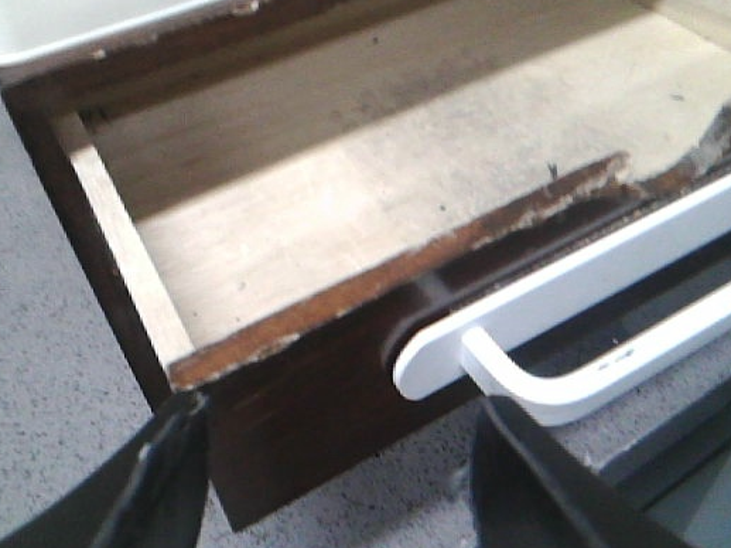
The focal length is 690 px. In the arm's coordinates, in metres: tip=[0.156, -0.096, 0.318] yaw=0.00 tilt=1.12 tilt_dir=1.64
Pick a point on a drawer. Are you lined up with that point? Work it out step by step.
Drawer: pixel (354, 187)
Where the gripper would land, going straight down: below the picture
Error right in the picture ≈ -0.003 m
Error up in the picture ≈ 0.173 m
Picture right, in the arm's axes = (cos(yaw), sin(yaw)) = (cos(0.00), sin(0.00)) = (1.000, 0.000)
Picture up, in the arm's axes = (-sin(yaw), cos(yaw)) = (0.000, 1.000)
Move = error right × picture right + error up × picture up = -0.003 × (1.000, 0.000) + 0.173 × (0.000, 1.000) = (-0.003, 0.173) m
New position = tip + move = (0.156, -0.096) + (-0.003, 0.173) = (0.153, 0.077) m
Length of the move = √((-0.003)² + 0.173²) = 0.173 m
Lined up (within 0.02 m)? 0.173 ≥ 0.02, so no
